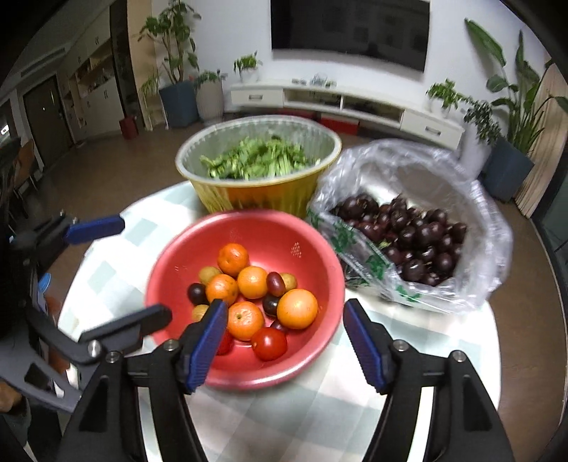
(1) distance camera point (469, 237)
Answer in inches. Leave out the unit.
Solution: 7.8
(2) distance camera point (125, 102)
Answer in inches. Leave out the unit.
Solution: 75.0
(3) distance camera point (385, 288)
Answer in inches. Leave out the unit.
Solution: 7.8
(4) distance camera point (397, 168)
Answer in inches. Leave out the unit.
Solution: 9.6
(5) distance camera point (183, 310)
Answer in inches. Leave out the unit.
Solution: 8.4
(6) distance camera point (263, 153)
Answer in inches. Leave out the unit.
Solution: 13.2
(7) what's the real distance point (303, 215) to point (385, 288)
Answer in inches. Leave out the unit.
Solution: 6.3
(8) How far from point (263, 153) is point (469, 237)? Answer in inches. Leave out the unit.
Solution: 13.0
